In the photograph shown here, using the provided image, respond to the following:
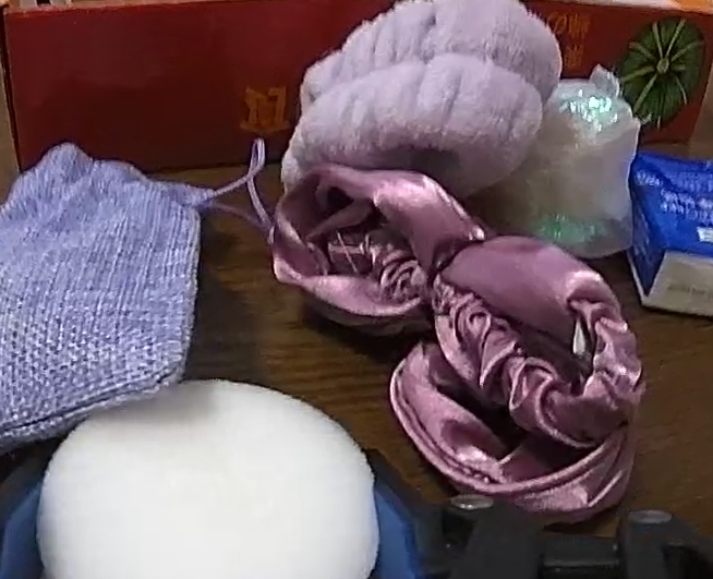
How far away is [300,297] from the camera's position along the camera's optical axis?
0.249 meters

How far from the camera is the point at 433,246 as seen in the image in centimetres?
20.1

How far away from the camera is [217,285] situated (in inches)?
9.87

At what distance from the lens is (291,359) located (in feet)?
0.741

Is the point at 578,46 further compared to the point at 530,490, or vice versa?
the point at 578,46

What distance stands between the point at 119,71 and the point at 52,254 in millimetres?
116

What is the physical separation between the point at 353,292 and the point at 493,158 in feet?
0.173

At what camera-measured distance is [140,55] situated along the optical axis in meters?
0.274

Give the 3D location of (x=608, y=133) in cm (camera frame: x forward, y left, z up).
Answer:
(25.1, -8.2, 4.9)

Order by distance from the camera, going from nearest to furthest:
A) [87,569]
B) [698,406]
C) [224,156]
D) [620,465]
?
1. [87,569]
2. [620,465]
3. [698,406]
4. [224,156]

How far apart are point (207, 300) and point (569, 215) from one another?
0.117m

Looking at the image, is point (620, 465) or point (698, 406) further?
point (698, 406)

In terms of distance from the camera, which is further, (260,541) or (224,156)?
(224,156)

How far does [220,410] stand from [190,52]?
0.591 feet

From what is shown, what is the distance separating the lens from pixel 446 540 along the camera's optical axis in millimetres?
109

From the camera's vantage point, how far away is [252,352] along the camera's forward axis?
0.226 m

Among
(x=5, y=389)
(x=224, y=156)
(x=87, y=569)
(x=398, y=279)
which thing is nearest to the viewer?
(x=87, y=569)

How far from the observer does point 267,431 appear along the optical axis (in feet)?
0.444

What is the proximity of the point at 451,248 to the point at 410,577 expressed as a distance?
108mm

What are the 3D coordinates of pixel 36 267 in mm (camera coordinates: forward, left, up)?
(178, 73, 5)

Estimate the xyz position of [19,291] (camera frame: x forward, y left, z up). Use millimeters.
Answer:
(170, 74, -1)

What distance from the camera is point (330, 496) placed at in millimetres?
125

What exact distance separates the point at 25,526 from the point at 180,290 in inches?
3.08
